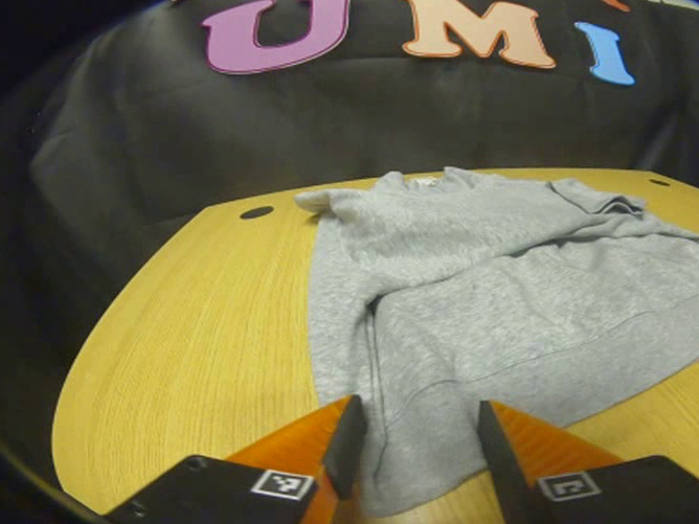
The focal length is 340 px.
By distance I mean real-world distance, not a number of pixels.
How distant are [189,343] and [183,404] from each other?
6.8 centimetres

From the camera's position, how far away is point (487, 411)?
0.384ft

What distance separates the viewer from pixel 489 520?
0.083 meters

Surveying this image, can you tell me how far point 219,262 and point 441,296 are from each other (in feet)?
0.898

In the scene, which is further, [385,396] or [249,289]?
[249,289]

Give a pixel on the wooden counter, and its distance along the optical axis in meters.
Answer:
(207,324), 0.256 meters

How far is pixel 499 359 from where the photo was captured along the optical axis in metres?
0.160

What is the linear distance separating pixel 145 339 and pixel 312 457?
23.6 centimetres

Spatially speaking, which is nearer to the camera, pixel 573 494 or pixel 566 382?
pixel 573 494

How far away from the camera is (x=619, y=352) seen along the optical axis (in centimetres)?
13.8

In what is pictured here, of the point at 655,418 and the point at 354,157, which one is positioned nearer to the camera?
the point at 655,418

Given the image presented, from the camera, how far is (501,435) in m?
0.094

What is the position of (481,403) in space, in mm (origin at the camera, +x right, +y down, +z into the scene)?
(55, 70, 125)

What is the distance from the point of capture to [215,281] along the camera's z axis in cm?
33.2

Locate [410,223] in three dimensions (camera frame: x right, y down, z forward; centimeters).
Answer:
(5.0, -3.7, 27.3)

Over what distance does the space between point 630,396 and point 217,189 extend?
779mm

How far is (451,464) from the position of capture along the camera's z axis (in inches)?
4.27

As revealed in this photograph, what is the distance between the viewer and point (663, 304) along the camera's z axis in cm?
15.8
